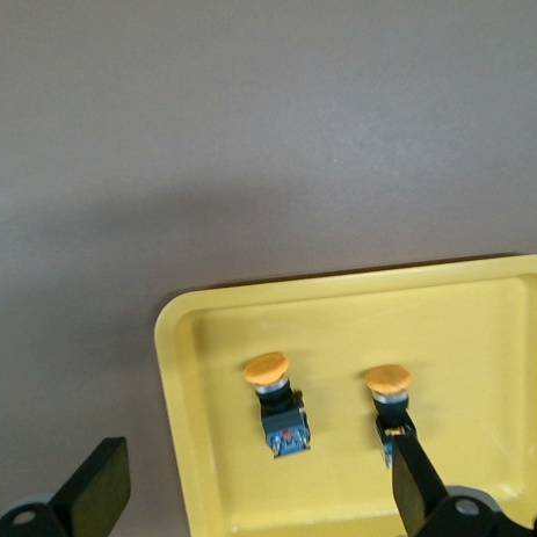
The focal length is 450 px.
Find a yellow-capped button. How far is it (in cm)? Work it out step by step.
Pixel: (266, 370)
Edges: (245, 369), (287, 369)
Size in the image = 287 - 245 = 42 px
Physical size ~ 3.5 cm
Distance = focal length * physical size / size in the image = 450 * 3.5 / 42 = 37.5 cm
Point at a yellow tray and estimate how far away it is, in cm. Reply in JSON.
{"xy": [481, 329], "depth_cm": 38.3}
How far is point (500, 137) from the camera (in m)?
0.35
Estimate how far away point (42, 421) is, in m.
0.39
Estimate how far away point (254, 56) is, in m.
0.33
